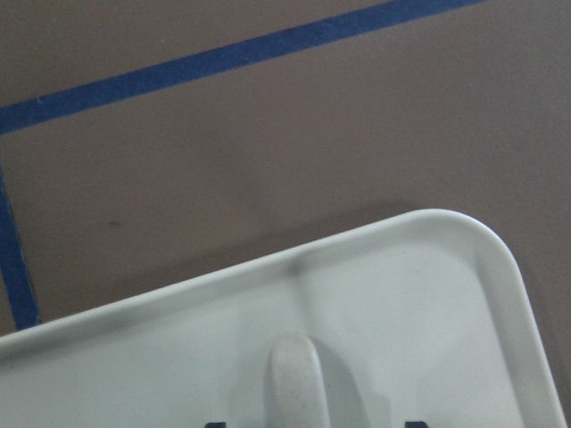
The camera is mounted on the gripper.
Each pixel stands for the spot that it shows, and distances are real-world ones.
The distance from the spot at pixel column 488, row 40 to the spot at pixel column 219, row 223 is 13.0 centimeters.
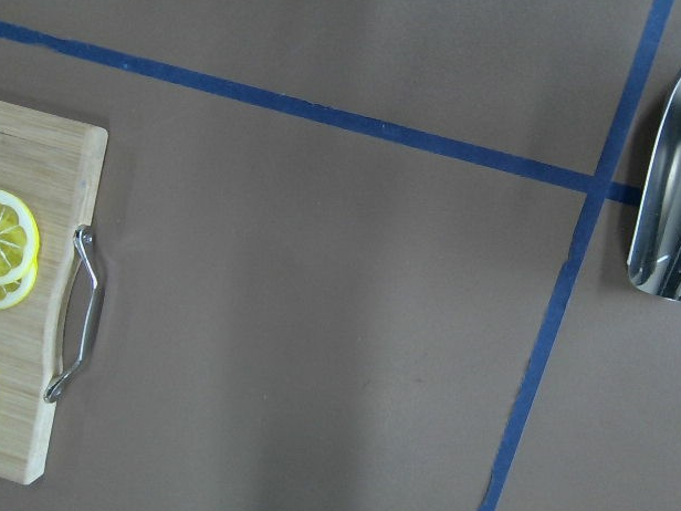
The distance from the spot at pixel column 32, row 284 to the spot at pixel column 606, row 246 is 34.1 centimeters.
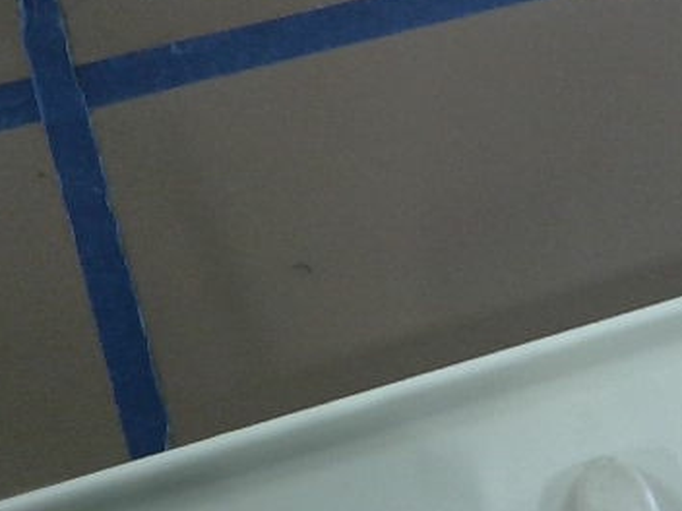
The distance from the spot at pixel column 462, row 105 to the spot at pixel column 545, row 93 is 1.8 centimeters.
